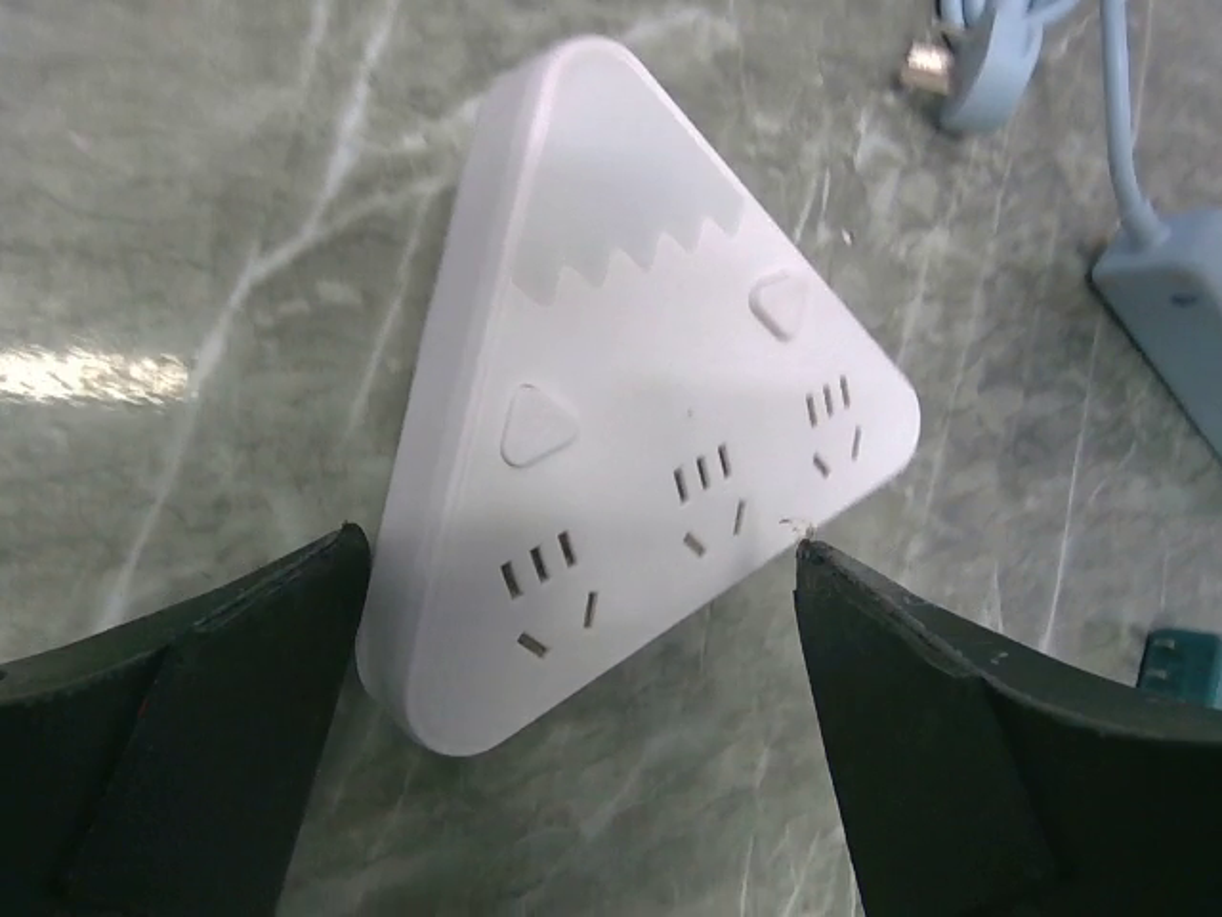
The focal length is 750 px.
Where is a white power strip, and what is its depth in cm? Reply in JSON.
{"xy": [652, 400], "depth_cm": 14.7}
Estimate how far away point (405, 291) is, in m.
0.167
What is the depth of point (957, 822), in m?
0.079
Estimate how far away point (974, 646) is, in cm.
9.0
